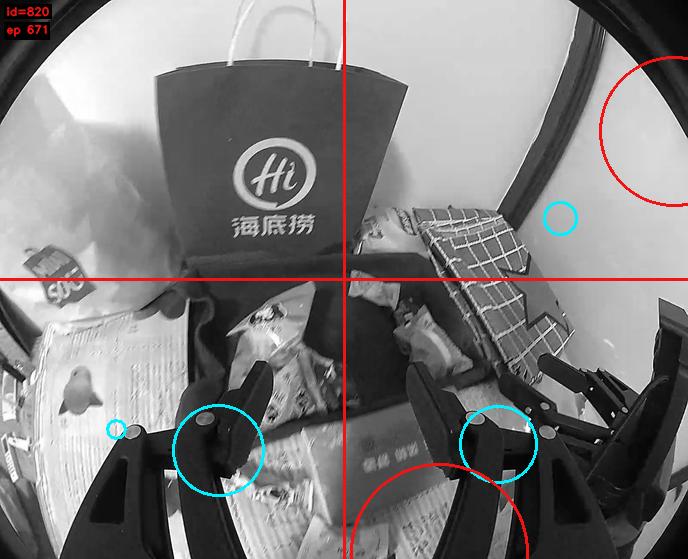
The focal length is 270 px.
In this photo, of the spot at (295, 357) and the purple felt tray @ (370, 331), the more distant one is the purple felt tray @ (370, 331).
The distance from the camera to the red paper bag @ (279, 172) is 23.6 centimetres.
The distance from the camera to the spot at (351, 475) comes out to 16.9 centimetres.
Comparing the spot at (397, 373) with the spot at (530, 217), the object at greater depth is the spot at (530, 217).
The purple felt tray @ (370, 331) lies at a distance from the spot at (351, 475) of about 18.2 centimetres.
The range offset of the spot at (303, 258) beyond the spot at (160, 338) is 7.5 centimetres.
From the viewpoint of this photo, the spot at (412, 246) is 40.3 centimetres away.
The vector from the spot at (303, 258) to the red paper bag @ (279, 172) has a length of 12.4 centimetres.
